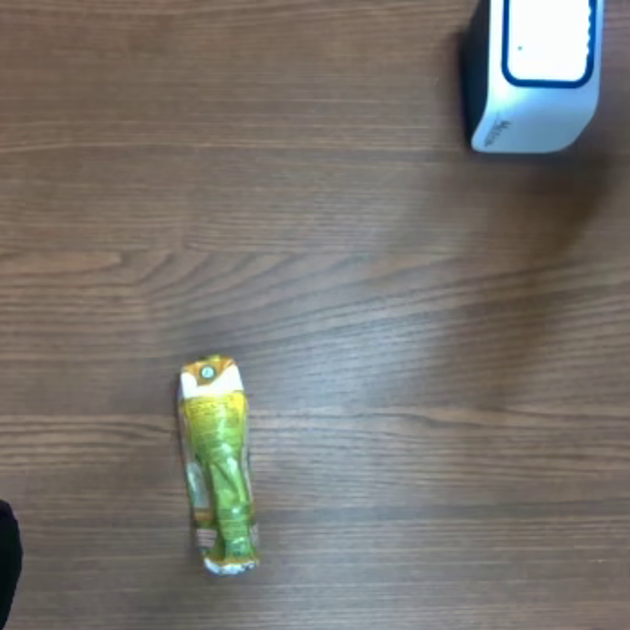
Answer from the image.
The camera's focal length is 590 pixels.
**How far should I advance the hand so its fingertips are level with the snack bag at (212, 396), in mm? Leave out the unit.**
249

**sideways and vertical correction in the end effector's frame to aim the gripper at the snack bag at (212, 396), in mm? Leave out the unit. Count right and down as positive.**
[-67, 134]

